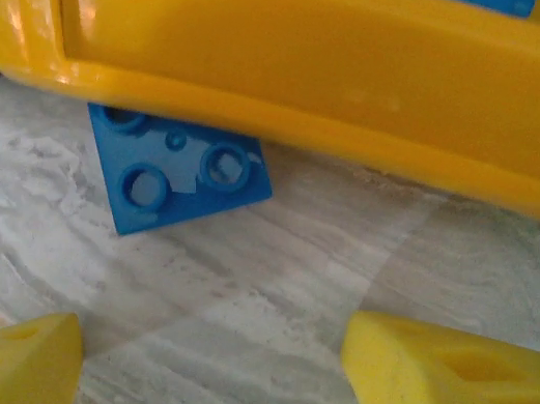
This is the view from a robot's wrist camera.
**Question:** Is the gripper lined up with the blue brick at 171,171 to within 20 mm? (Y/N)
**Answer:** N

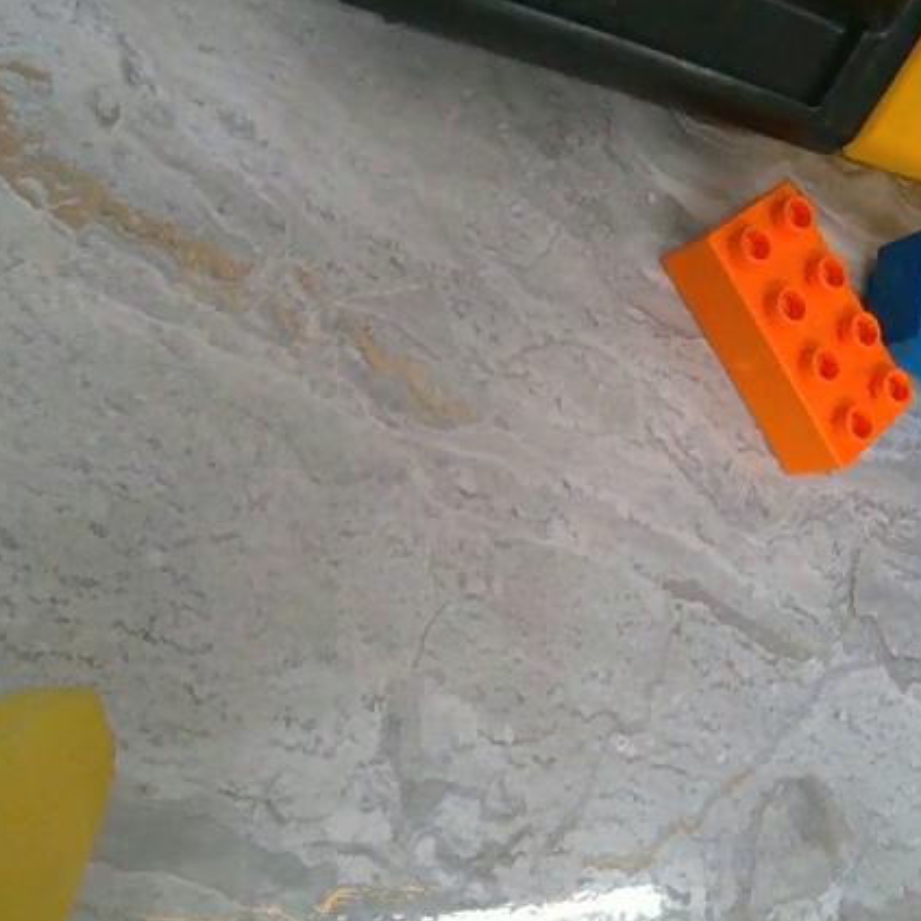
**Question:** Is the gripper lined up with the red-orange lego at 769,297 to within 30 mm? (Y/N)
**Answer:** N

